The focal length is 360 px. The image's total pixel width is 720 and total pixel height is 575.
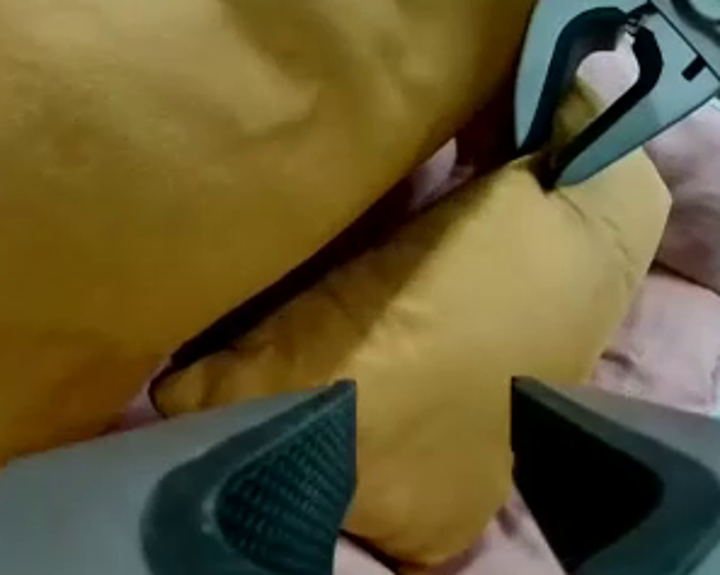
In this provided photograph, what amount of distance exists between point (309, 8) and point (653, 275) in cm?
38.5

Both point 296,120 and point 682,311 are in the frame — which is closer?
point 296,120

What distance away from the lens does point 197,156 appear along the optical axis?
3.46 inches

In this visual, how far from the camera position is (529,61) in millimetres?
145

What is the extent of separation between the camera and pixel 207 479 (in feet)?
0.18

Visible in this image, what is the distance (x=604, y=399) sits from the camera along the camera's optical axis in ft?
0.25

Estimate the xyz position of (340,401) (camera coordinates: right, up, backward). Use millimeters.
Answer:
(-5, -29, -94)

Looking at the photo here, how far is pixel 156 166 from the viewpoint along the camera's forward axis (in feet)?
0.27

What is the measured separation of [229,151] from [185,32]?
0.03 meters

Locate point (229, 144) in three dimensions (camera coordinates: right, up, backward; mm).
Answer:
(-36, 36, -92)

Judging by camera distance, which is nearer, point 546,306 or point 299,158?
point 299,158

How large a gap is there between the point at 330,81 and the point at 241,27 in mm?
31

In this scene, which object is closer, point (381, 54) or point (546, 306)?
point (381, 54)

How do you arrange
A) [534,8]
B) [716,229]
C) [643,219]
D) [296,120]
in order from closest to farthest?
[296,120], [534,8], [643,219], [716,229]

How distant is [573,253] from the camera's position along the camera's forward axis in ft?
0.53

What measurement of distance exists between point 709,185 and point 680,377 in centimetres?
18.2

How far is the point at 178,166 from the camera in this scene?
86mm

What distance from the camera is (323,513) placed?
0.09m

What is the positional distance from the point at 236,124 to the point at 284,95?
0.055 ft

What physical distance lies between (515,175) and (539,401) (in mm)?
121

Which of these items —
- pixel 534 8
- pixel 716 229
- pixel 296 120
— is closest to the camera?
pixel 296 120

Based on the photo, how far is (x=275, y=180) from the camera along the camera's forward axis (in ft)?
0.35

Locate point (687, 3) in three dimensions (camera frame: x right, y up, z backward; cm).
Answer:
(13.8, 11.7, -8.6)
